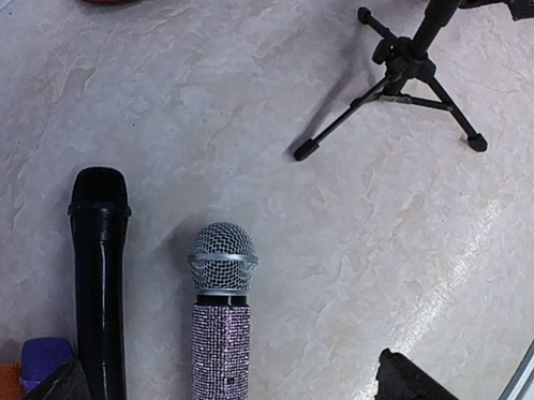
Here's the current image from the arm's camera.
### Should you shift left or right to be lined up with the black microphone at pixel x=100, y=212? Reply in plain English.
To bring the tool in line with the black microphone at pixel x=100, y=212, nudge it left.

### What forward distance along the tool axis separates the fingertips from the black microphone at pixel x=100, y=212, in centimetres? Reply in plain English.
Looking down the gripper's axis, the fingertips are behind the black microphone at pixel x=100, y=212 by 16.9 cm.

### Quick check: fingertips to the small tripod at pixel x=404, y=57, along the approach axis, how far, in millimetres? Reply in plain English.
The approach depth from the fingertips to the small tripod at pixel x=404, y=57 is about 225 mm.

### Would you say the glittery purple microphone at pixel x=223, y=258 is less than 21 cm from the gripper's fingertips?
Yes.

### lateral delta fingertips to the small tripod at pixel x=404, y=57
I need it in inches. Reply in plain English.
Relative to the jaws, the side-to-side position of the small tripod at pixel x=404, y=57 is 5.6 in to the right.

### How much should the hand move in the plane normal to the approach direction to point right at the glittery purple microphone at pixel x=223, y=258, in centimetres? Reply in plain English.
Aligning the claw with the glittery purple microphone at pixel x=223, y=258 in the gripper frame takes 0.4 cm to the left and 6.0 cm down.

